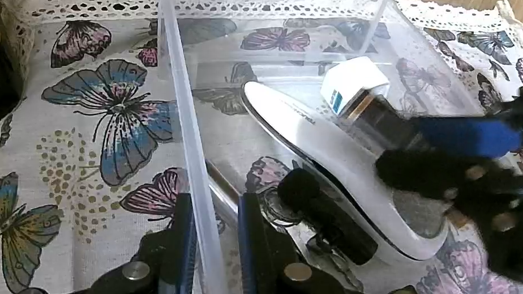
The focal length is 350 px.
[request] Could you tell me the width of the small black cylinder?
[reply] 17 millimeters
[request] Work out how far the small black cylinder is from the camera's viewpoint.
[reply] 155 millimeters
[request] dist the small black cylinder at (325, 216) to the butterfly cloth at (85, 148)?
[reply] 138 millimeters
